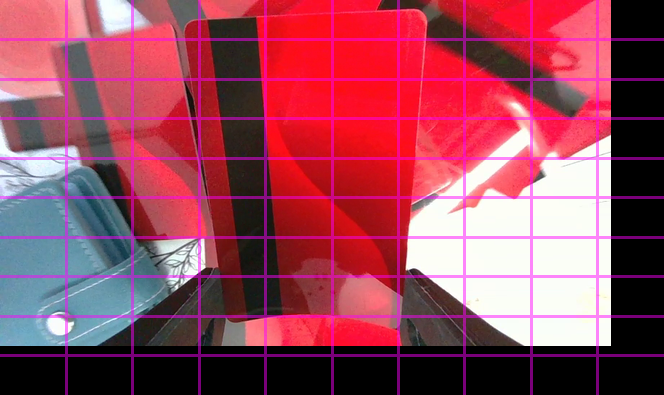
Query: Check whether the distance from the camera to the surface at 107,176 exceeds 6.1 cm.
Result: yes
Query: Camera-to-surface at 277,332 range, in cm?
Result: ~14.5 cm
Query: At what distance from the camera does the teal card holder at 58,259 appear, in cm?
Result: ~12.2 cm
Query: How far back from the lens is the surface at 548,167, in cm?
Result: ~12.6 cm
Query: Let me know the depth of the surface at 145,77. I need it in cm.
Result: ~12.3 cm
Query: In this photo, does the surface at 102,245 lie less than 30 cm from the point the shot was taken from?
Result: yes
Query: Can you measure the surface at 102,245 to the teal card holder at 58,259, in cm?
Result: ~1.7 cm
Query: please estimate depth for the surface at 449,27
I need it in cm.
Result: ~11.5 cm
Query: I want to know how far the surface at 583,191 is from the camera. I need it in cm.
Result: ~12.8 cm
